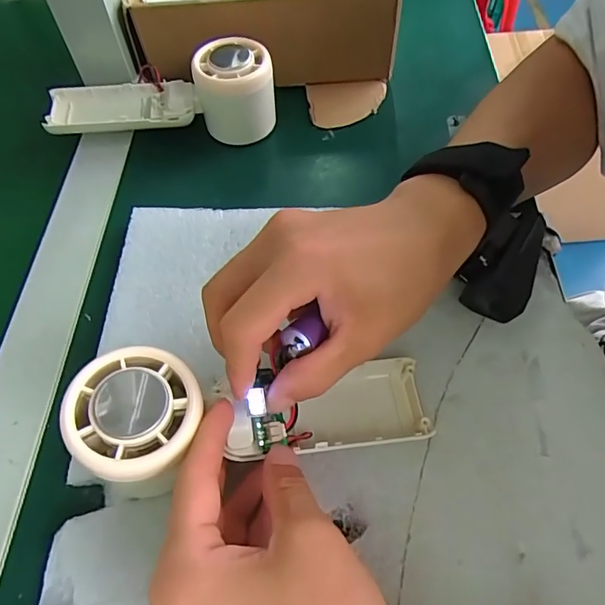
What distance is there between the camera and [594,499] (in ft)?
0.741

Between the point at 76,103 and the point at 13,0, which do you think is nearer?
the point at 76,103

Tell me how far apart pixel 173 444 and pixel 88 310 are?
0.142 meters

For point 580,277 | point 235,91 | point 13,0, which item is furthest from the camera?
point 580,277

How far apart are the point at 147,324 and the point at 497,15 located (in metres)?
1.938

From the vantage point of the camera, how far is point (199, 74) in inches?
13.09

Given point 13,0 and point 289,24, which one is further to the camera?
point 13,0

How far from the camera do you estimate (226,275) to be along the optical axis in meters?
0.212

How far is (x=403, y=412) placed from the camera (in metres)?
0.247

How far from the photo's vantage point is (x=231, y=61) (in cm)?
37.8

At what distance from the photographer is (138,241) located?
31.0cm

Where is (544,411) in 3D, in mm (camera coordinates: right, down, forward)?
(125, 57, 247)

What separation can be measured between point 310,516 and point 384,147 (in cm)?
29.5

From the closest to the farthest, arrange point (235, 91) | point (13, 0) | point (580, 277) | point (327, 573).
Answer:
point (327, 573), point (235, 91), point (13, 0), point (580, 277)

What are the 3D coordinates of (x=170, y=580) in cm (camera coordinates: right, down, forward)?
(-4.3, 8.9, 15.4)

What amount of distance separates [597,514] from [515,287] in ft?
0.375

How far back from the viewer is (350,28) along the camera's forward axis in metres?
0.363

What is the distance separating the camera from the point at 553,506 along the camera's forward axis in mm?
225

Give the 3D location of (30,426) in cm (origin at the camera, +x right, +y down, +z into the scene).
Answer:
(-14.8, 6.7, 26.0)

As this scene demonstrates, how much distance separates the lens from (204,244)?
0.308 metres

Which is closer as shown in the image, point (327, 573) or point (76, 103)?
point (327, 573)

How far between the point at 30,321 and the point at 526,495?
29.3cm

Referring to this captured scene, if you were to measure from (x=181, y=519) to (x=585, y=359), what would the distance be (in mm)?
223
